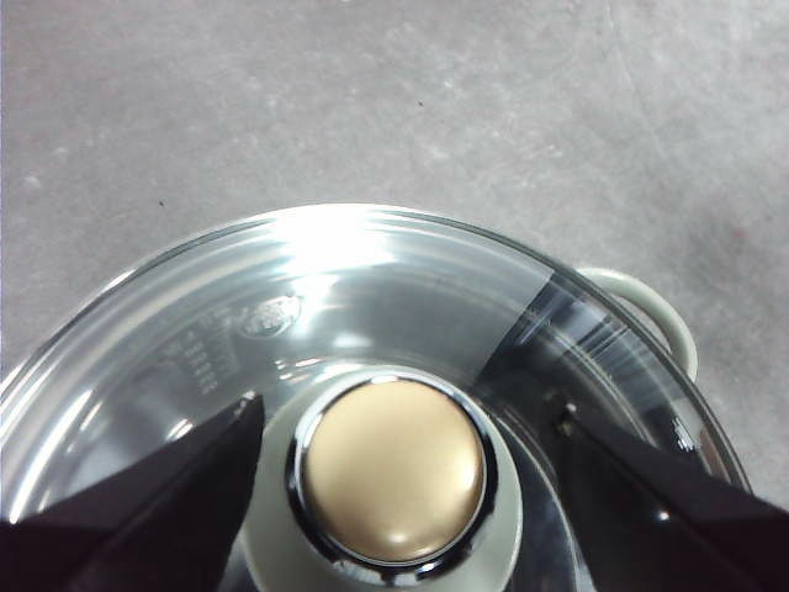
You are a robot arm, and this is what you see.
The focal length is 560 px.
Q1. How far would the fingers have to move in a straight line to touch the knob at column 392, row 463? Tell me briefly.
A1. Approximately 1.6 centimetres.

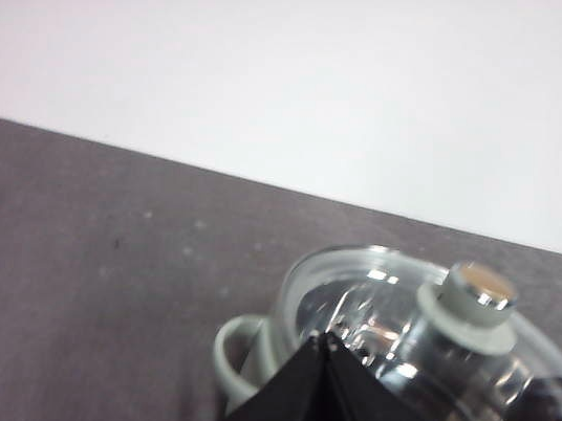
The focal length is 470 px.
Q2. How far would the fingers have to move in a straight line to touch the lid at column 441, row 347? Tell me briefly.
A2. Approximately 18.8 centimetres.

